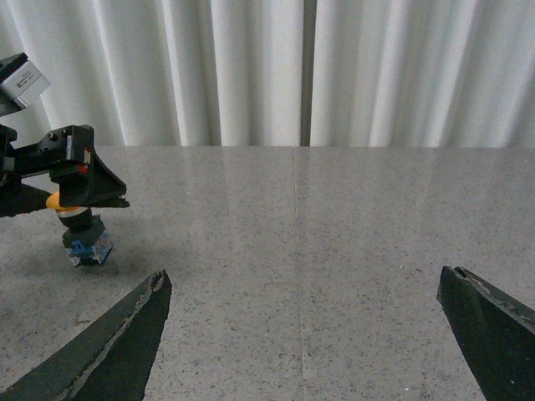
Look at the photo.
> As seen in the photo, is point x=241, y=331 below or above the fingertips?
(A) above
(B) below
(B)
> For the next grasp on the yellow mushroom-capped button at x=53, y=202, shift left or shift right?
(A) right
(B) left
(B)
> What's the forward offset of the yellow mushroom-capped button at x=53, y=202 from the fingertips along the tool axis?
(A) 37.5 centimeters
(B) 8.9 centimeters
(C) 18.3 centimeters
(C)
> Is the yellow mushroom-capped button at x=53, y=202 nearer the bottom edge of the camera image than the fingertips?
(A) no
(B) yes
(A)
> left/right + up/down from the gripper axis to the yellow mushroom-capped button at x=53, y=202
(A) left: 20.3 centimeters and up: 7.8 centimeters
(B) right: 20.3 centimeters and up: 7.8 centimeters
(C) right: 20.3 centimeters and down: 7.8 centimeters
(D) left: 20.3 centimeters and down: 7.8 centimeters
(D)
